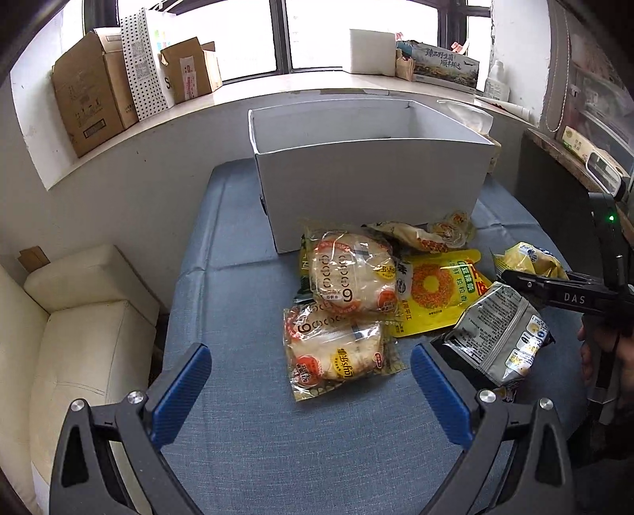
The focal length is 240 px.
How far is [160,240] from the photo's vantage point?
0.568 meters

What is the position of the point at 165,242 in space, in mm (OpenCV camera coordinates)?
(-402, -89, 575)

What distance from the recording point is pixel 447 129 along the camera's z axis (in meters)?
0.280

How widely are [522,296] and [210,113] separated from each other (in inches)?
21.51

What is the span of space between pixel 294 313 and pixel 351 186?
130 millimetres

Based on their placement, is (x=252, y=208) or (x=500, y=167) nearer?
(x=252, y=208)

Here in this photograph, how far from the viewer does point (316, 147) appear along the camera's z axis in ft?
0.598

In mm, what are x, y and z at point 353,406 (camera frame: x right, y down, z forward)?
(32, 102, 167)

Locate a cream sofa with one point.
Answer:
[79, 336]

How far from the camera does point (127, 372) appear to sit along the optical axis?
0.494 m

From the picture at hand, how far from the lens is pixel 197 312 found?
0.744 ft

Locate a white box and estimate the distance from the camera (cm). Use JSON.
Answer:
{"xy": [369, 185], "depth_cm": 22.5}

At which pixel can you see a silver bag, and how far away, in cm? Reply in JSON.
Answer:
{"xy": [498, 332], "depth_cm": 15.3}

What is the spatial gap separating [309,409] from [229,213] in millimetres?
273

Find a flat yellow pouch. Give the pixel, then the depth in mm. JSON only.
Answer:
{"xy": [436, 292], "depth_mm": 210}

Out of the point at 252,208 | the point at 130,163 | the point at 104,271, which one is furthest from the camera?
the point at 104,271

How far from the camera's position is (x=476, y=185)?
10.01 inches

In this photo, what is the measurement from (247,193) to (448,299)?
31.2 cm

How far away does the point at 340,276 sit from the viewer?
19.0 cm

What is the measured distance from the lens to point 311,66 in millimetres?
702

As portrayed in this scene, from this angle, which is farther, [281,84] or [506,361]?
[281,84]
